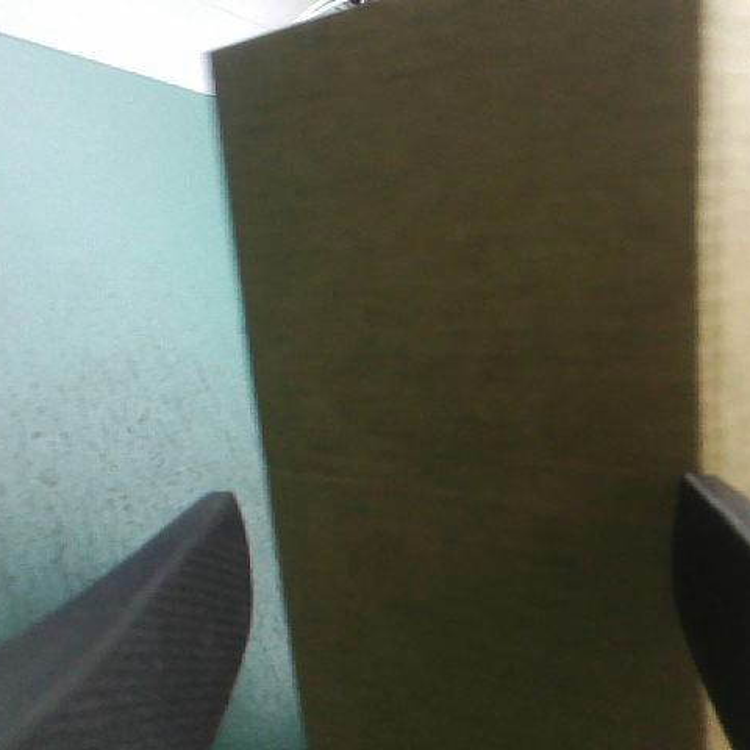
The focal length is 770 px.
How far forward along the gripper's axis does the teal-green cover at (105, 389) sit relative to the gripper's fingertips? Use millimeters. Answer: 311
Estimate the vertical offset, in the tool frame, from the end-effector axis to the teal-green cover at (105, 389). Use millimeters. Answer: 116 down
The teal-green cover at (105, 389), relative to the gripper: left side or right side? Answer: left
